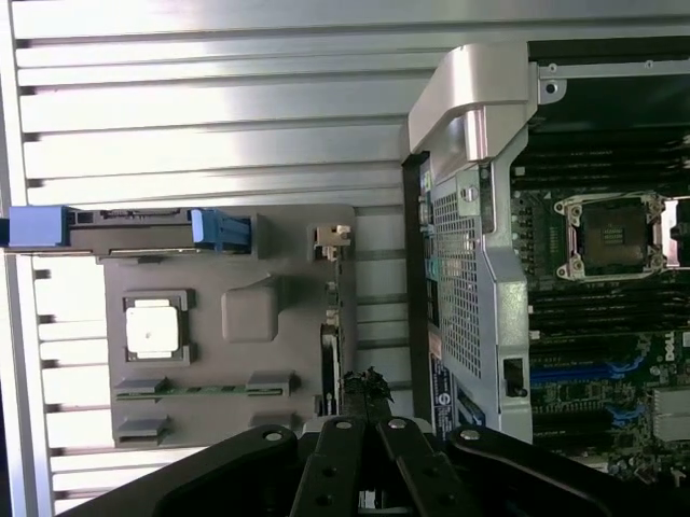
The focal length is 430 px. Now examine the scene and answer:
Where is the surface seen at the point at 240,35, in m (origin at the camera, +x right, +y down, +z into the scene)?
(-0.090, -0.201, 0.369)

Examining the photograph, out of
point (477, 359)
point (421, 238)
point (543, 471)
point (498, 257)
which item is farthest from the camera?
point (421, 238)

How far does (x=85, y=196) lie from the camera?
37.2 centimetres

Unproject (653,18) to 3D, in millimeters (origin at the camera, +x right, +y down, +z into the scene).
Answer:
(277, -219, 377)

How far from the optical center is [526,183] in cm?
35.9

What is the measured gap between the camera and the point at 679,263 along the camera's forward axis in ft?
1.171

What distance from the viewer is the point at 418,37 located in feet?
1.221

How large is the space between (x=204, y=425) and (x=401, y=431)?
12.35 inches

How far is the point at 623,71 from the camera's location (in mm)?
211

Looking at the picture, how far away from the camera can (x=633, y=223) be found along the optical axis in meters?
0.363

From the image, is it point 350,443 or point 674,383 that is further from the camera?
point 674,383

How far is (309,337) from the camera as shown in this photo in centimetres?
37.4

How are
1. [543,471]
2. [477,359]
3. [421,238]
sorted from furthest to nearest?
[421,238] → [477,359] → [543,471]

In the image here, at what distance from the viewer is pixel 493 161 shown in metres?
0.224

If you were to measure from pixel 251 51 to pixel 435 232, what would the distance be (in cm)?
22.6

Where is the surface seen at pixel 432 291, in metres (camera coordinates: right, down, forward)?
(0.071, 0.023, 0.342)

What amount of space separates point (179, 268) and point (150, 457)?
174 mm

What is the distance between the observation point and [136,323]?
1.152 ft

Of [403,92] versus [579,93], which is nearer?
[579,93]

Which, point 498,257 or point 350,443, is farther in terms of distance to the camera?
point 498,257

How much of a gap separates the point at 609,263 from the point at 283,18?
1.167ft

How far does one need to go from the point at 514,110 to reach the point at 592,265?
0.215 meters

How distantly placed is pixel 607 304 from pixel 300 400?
28.1 centimetres
